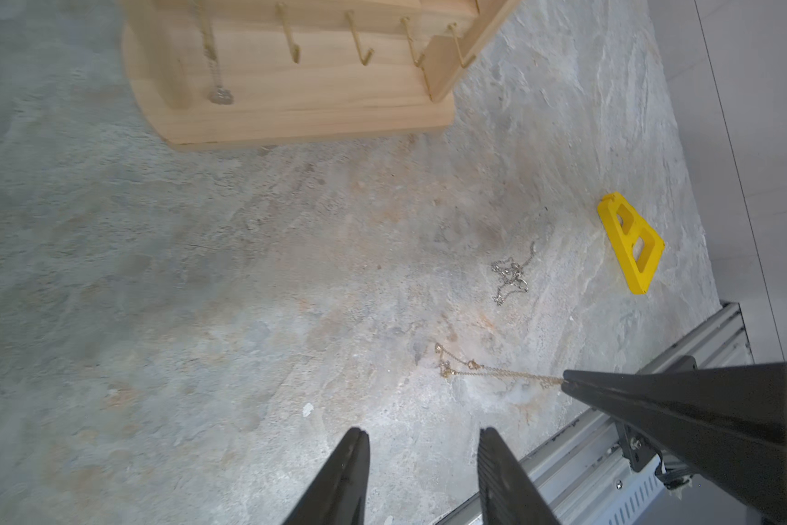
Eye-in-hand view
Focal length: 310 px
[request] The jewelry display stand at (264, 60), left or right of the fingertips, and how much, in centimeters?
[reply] left by 11.6 cm
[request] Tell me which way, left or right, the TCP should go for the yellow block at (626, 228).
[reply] right
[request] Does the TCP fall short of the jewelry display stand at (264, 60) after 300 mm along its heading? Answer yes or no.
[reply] no
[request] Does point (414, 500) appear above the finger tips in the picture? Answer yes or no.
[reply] no
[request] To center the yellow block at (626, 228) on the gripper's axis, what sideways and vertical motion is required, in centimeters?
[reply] right by 27.8 cm; down by 6.1 cm
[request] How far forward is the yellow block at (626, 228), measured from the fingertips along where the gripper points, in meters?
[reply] 0.331 m
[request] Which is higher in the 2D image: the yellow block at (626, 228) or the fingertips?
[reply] the yellow block at (626, 228)
